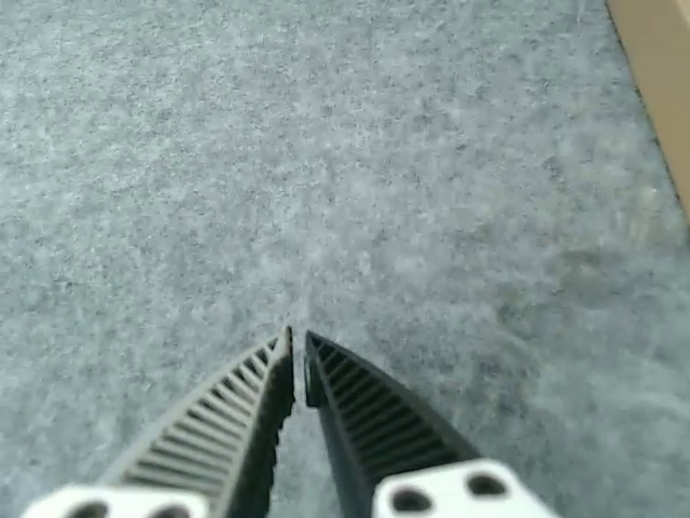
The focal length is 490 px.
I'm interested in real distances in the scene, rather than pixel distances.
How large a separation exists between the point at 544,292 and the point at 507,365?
0.03 metres

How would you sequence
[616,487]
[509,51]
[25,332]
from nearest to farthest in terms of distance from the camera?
[616,487] < [25,332] < [509,51]

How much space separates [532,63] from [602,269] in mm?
112

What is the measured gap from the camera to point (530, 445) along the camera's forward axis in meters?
0.16

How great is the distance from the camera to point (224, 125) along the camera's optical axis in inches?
9.44

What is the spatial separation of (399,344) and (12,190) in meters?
0.20

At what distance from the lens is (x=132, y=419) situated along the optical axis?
17.9 cm

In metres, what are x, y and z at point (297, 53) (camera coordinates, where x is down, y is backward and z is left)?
(-0.109, -0.258, 0.025)

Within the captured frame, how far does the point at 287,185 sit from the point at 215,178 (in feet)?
0.11

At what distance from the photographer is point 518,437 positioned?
0.537 feet

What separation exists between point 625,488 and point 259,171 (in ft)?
0.61

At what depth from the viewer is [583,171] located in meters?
0.21

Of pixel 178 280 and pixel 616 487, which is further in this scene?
pixel 178 280

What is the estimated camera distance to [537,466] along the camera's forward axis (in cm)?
15.9

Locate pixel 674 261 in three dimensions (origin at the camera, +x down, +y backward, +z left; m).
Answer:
(0.001, -0.185, -0.125)

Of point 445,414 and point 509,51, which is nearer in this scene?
point 445,414

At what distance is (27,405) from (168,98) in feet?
0.51

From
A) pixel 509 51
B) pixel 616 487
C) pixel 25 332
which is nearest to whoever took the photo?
pixel 616 487

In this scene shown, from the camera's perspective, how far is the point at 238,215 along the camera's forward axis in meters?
0.21

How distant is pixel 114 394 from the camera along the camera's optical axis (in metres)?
0.18

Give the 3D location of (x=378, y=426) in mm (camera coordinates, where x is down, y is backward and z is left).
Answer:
(30, -89, -6)

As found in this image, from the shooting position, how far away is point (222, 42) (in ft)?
0.88

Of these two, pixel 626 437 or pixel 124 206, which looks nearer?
pixel 626 437
